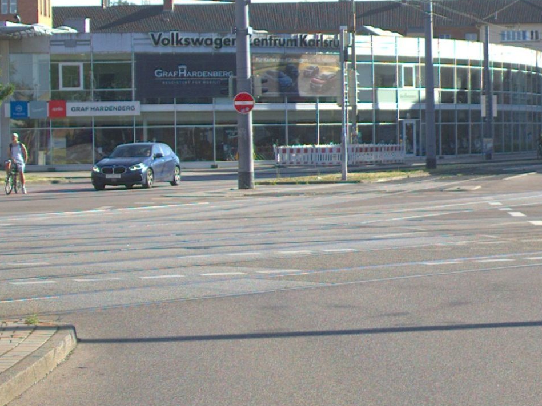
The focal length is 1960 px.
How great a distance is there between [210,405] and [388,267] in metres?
11.0

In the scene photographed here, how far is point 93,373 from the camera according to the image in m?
13.0

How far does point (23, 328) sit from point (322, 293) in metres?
5.08

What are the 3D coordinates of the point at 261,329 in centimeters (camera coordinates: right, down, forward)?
(-7, 102, 1586)

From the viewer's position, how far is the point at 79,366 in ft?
43.5

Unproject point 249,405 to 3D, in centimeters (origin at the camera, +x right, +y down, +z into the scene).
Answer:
(-13, 119, 1163)

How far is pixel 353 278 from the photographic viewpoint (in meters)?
20.7

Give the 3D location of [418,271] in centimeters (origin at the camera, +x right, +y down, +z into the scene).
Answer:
(165, 76, 2183)

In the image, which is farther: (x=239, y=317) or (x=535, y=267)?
(x=535, y=267)

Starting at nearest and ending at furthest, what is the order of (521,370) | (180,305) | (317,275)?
(521,370) → (180,305) → (317,275)

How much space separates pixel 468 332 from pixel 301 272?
6.16 metres

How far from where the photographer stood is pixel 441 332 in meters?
15.7

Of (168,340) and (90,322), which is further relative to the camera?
(90,322)

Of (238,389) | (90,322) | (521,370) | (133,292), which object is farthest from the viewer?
(133,292)

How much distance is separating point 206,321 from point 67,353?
343 cm

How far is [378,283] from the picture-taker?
787 inches

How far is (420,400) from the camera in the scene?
1177 centimetres

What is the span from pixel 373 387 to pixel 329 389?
28cm

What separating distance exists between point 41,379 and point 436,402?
2.41 m

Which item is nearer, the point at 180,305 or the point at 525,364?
the point at 525,364

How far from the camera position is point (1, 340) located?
13.7 metres

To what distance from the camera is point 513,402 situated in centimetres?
1182

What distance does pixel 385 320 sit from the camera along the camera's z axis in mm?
16608
